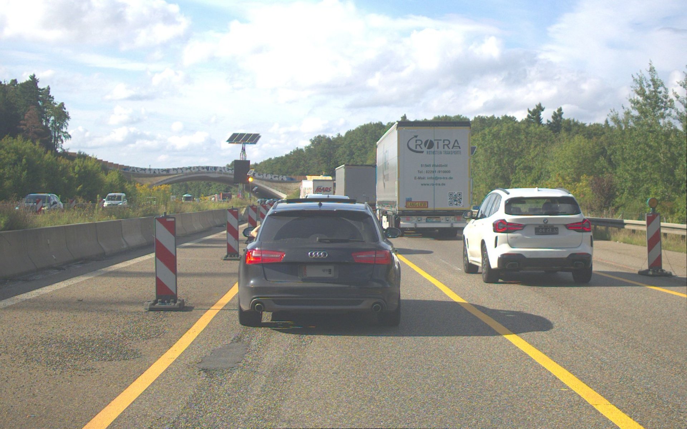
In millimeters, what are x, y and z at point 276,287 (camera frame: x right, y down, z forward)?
(-693, 821, 13031)

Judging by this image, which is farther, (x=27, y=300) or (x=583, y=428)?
(x=27, y=300)

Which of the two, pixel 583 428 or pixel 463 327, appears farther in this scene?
pixel 463 327

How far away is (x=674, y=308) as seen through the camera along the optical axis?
16829 millimetres

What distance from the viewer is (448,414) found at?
861 cm

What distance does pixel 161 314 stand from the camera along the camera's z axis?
1568cm

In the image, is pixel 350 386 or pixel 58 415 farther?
pixel 350 386

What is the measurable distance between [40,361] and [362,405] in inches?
140

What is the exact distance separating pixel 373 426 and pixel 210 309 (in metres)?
8.40

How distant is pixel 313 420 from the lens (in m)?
8.26

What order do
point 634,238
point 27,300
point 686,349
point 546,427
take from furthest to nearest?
point 634,238
point 27,300
point 686,349
point 546,427

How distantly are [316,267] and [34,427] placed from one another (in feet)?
17.5

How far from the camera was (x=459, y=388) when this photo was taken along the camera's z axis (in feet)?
31.5

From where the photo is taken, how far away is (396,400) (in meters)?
9.14

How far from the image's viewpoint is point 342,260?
42.9 feet

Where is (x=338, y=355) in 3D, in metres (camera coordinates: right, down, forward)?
(-0.03, 1.39, 11.72)

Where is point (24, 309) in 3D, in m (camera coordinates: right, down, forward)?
(-4.12, 1.28, 15.96)

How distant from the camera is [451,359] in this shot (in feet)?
37.3

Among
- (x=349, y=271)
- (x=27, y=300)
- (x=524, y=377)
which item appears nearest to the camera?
(x=524, y=377)

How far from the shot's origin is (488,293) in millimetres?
19351

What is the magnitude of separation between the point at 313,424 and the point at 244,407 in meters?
0.86

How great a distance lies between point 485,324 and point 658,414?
5.83 metres

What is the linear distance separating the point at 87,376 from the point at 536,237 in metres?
11.5
